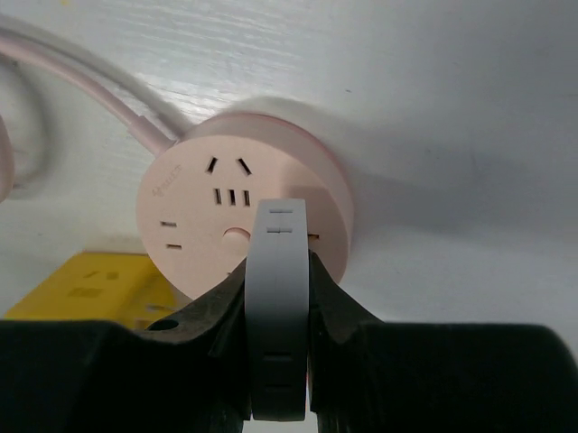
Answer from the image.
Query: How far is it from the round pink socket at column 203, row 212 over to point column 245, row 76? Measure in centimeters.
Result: 6.1 centimeters.
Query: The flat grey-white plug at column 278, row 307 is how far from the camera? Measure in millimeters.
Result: 89 millimeters.
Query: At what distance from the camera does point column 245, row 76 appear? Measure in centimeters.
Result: 14.9 centimeters.
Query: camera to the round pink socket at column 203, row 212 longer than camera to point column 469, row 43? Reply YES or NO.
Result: YES.
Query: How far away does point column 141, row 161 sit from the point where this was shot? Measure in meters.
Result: 0.181 meters.
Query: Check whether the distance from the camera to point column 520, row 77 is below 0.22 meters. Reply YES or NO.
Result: YES.
